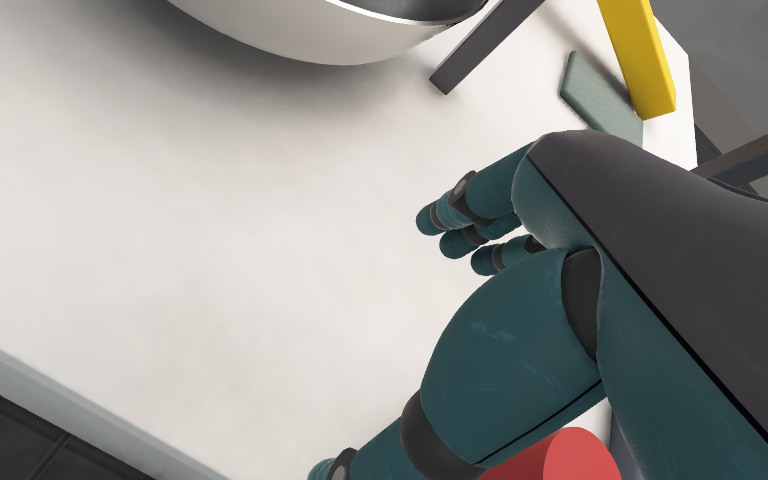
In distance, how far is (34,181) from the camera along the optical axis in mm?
227

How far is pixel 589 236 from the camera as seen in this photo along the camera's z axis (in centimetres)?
8.2

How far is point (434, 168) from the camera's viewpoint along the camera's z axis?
1.302 feet

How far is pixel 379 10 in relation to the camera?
398mm

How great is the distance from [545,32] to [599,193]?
0.648 m

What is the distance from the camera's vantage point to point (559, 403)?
3.15 inches

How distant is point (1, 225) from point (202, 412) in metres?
0.129

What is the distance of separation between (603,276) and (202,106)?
0.284m

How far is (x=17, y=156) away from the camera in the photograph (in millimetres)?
227

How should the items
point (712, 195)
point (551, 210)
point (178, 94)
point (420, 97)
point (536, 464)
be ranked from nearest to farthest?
point (712, 195) < point (551, 210) < point (536, 464) < point (178, 94) < point (420, 97)

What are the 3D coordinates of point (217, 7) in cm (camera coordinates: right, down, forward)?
(-9.0, -12.6, 24.7)

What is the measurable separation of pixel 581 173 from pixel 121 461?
0.990 metres

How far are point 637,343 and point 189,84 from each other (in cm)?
30.6

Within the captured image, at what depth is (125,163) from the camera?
0.254 m

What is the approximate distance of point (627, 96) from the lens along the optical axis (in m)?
0.718

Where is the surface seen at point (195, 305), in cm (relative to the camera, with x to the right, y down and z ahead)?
(-10.2, 3.5, 24.6)

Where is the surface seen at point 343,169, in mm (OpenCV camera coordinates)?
(-30, -53, 340)

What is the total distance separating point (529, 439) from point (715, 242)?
49 mm

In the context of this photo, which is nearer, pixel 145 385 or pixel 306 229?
pixel 145 385

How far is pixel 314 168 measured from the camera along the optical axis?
0.325 metres

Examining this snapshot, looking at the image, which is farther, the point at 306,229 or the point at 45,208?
the point at 306,229

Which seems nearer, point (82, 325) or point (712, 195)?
point (712, 195)

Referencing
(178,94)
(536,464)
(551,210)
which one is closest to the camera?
(551,210)
